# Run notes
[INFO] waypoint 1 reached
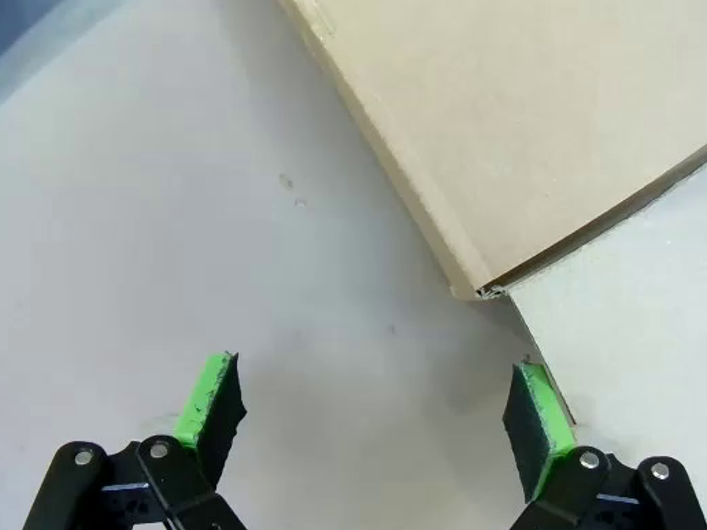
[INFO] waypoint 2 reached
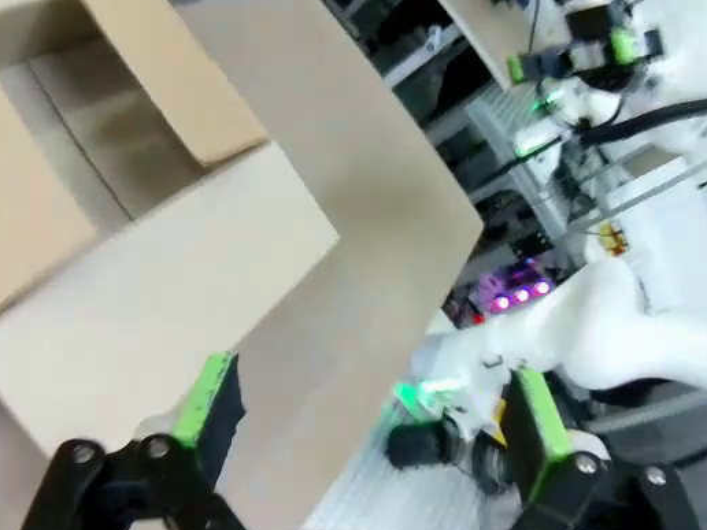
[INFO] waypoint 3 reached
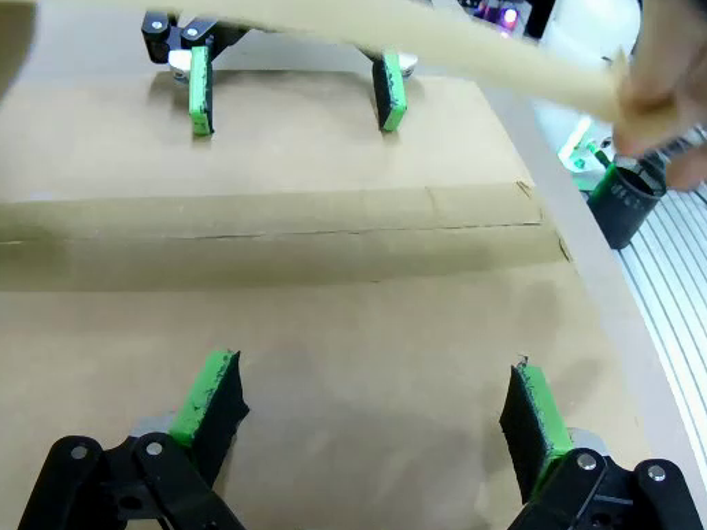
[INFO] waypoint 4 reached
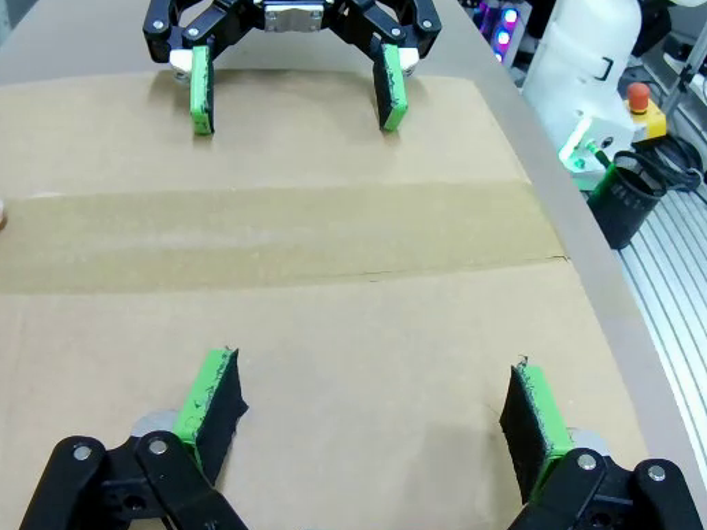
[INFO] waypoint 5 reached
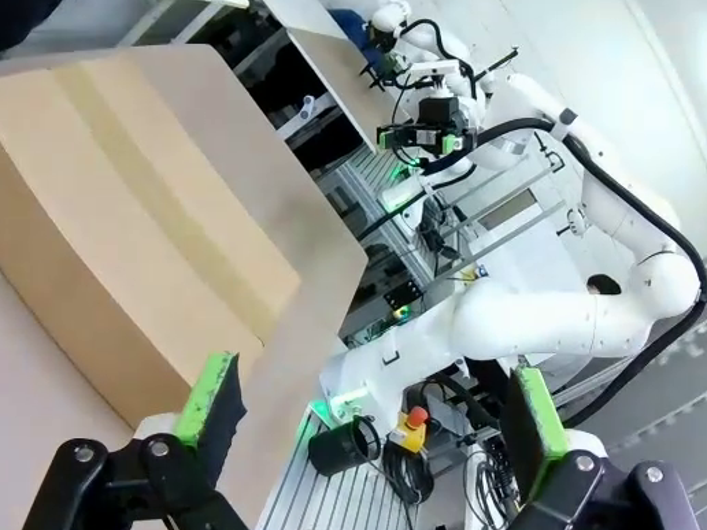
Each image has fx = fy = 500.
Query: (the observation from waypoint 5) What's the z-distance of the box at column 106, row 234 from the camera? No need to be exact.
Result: 371 mm
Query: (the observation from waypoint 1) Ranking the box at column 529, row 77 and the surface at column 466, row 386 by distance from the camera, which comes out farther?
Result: The surface at column 466, row 386
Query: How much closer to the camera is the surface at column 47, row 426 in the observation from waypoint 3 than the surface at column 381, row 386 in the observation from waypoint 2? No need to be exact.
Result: 487 mm
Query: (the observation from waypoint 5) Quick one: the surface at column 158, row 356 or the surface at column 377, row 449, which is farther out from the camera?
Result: The surface at column 377, row 449
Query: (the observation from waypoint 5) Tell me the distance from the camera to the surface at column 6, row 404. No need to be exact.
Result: 319 mm
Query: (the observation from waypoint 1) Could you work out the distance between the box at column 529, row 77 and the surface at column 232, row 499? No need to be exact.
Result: 246 mm
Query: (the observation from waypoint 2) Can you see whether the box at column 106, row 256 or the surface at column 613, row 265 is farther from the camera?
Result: The surface at column 613, row 265
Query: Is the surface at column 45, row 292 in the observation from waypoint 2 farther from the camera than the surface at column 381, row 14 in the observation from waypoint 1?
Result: Yes
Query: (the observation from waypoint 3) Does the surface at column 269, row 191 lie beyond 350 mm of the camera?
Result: No
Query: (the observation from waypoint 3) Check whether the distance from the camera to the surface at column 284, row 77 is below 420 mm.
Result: Yes
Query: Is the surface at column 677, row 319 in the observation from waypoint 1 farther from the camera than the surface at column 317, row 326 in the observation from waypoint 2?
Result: No
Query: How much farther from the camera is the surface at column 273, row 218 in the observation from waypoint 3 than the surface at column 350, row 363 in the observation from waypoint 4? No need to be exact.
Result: 34 mm
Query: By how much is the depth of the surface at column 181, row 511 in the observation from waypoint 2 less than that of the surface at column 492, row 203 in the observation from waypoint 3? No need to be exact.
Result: 143 mm
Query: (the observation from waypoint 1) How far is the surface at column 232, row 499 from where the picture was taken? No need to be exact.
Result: 247 mm
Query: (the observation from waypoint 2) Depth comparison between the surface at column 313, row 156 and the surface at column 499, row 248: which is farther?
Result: The surface at column 499, row 248
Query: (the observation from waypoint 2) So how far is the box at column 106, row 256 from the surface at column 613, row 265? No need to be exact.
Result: 701 mm
